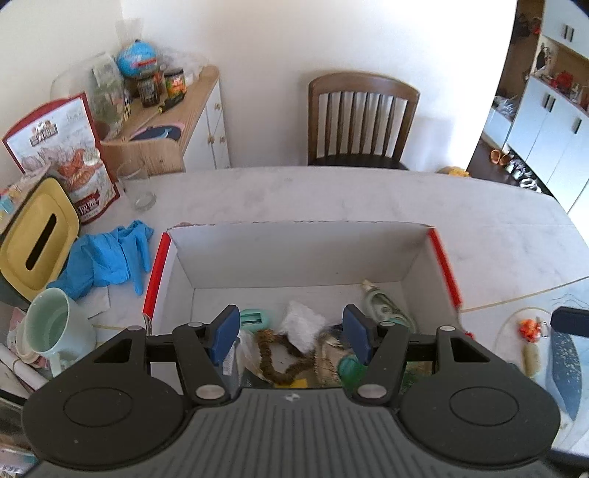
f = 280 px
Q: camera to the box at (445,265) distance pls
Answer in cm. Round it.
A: 24cm.
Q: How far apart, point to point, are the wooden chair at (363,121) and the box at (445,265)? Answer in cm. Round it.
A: 97cm.
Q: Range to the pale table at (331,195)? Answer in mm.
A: 462mm.
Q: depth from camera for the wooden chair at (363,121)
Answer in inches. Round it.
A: 41in.
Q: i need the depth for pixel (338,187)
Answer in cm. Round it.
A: 47cm.
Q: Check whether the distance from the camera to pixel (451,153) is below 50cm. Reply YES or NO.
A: NO.
